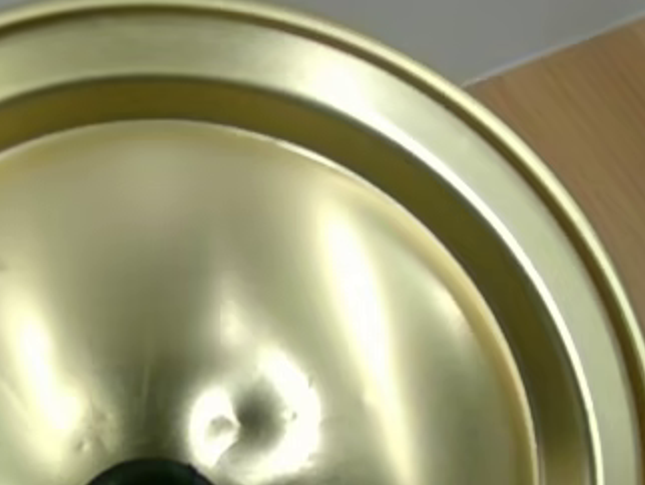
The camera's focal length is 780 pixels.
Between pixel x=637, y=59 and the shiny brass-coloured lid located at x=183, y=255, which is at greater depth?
pixel x=637, y=59
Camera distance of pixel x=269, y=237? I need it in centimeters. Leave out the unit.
16.0
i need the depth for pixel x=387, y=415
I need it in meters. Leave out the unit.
0.158
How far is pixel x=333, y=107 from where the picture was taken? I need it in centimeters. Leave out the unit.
15.7
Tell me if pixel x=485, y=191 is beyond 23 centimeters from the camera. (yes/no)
no
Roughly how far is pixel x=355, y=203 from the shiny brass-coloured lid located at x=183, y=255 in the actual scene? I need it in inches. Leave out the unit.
1.5
